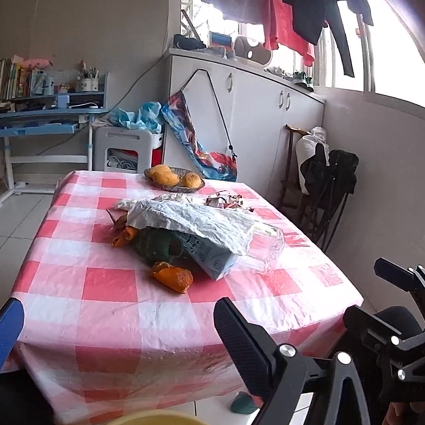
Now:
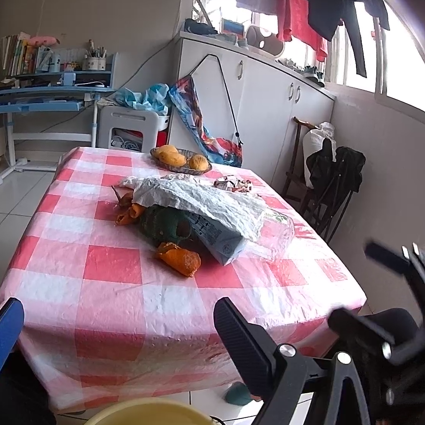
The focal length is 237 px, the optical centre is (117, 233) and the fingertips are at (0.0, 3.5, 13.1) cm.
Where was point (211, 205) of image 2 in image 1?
[201, 224]
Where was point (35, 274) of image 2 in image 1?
[37, 296]
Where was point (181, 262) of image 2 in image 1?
[174, 280]
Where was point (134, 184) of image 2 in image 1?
[128, 206]
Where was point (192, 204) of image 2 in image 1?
[182, 224]
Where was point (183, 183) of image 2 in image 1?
[173, 204]
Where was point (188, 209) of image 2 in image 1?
[179, 229]
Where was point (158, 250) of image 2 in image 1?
[152, 269]
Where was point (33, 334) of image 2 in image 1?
[36, 351]
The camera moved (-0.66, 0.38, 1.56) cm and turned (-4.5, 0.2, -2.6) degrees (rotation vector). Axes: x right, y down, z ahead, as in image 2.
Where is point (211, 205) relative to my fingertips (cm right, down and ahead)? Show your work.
In image 1: (201, 224)
Lens distortion: too large to triangulate
Depth ≈ 23.8 cm
Right of the camera ≈ 10.1 cm
Down from the camera ≈ -3.0 cm
Offset = (right, down, depth) − fingertips = (10.1, -3.0, 23.8) − (0.0, 3.5, 13.1) = (10.1, -6.5, 10.7) cm
Between the fingers? no
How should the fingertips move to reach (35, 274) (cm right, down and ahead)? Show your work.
In image 1: (37, 296)
Lens distortion: small
Corrected for the turn = (37, 296) rotated by (4.5, -0.2, 2.6) degrees = (35, 273)
Parallax in y = 273 − 274 = -1 px, too small to triangulate
Depth ≈ 21.0 cm
Right of the camera ≈ -7.6 cm
Down from the camera ≈ 3.8 cm
Offset = (right, down, depth) − fingertips = (-7.6, 3.8, 21.0) − (0.0, 3.5, 13.1) = (-7.6, 0.3, 7.9) cm
Between the fingers? no
